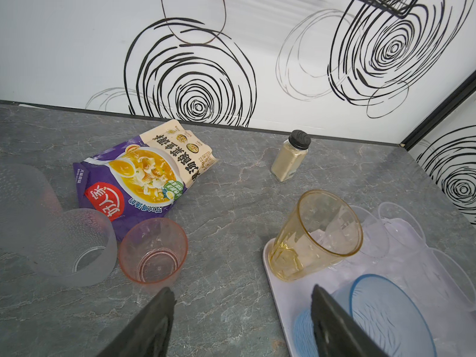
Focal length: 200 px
Would shifting the gripper slightly rightward, as seen by the camera, bring it nearer to the frosted tumbler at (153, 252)?
No
If the gripper sweeps from the far right of the camera view to the far left, does it pass the food packet at (133, 180) after or before passing its current position?
After
Of two statements, 'the frosted tumbler is left of the centre' and 'the frosted tumbler is right of the centre', which is true, the first or the second?
The first
Suppose a robot drags the food packet at (133, 180) a little to the left. Relative to the image, is that away from the centre or toward the centre?
Away from the centre
